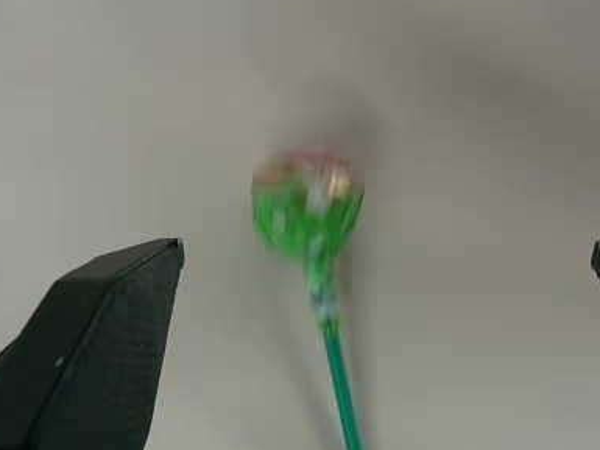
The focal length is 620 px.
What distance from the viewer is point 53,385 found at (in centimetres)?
6.3

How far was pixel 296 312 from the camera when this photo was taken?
0.564 ft

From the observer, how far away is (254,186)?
168 mm

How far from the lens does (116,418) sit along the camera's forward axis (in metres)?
0.08

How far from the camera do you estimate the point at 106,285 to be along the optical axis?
0.248ft

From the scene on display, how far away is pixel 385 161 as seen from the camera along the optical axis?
17.3 cm

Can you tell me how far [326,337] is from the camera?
0.17 meters

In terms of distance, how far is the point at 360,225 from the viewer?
17.4 cm

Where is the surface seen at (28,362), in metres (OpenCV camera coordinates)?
(-0.028, 0.014, 0.065)

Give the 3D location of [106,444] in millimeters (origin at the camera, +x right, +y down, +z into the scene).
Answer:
(-22, 25, 73)

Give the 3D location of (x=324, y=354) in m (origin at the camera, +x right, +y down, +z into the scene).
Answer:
(0.007, 0.036, 0.171)

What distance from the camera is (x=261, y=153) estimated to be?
17.6 cm

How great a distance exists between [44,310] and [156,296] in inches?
0.84
